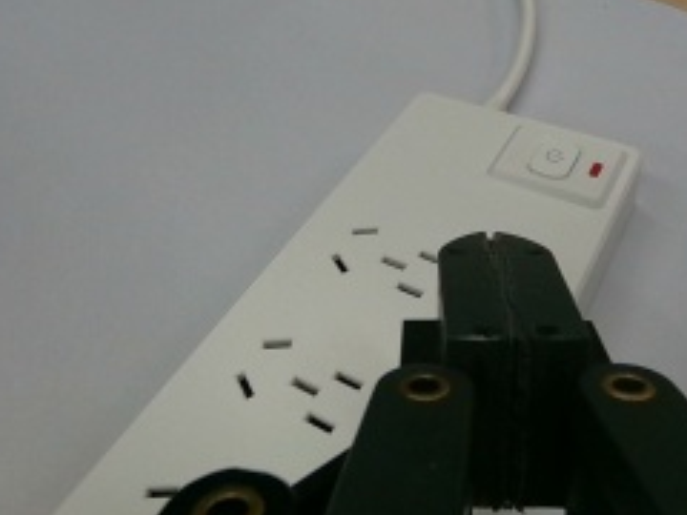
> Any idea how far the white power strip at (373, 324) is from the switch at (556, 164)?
~79 mm
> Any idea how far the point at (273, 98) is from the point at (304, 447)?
~180 mm
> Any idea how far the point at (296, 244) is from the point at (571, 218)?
~83 mm
